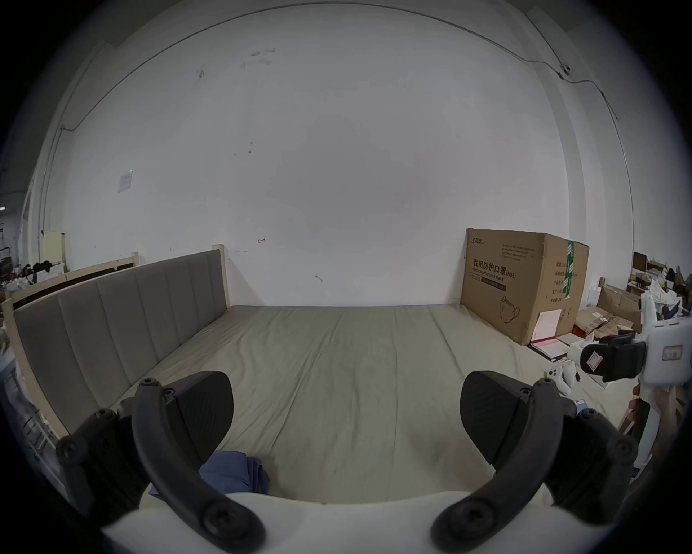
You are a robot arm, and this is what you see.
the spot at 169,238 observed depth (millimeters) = 1042
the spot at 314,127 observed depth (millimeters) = 964
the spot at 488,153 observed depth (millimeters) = 1007
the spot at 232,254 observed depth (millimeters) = 1099
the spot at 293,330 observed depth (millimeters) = 861
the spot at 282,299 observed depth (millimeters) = 1172
